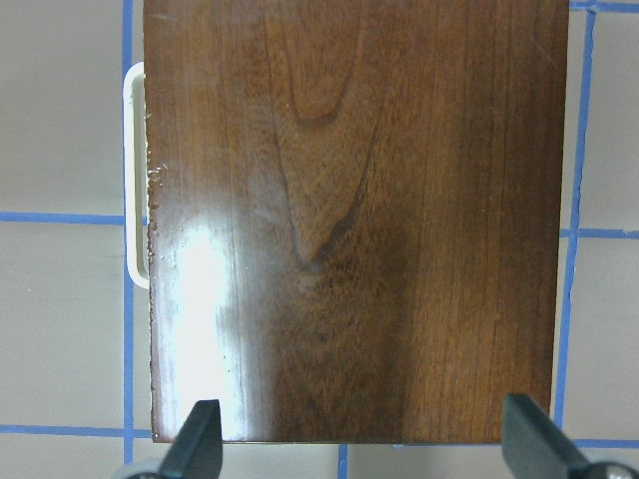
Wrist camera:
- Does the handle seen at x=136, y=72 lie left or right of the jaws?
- left
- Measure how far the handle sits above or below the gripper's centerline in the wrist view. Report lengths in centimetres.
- 16.0 cm up
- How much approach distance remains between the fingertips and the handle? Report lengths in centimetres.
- 19.6 cm
